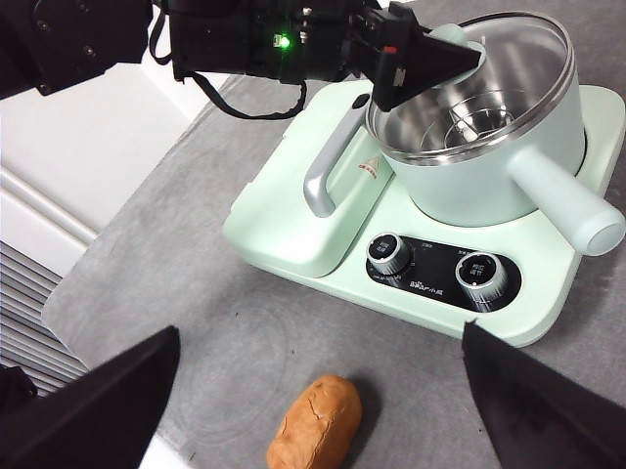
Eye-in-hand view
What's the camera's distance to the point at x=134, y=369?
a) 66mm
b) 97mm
b)
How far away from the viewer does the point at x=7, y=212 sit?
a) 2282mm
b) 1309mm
b)
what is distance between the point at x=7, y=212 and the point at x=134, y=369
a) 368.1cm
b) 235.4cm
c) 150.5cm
c)
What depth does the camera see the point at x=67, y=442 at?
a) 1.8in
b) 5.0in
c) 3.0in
c)
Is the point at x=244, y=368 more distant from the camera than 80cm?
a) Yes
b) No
b)
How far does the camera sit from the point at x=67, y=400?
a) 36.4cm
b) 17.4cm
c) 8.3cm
c)
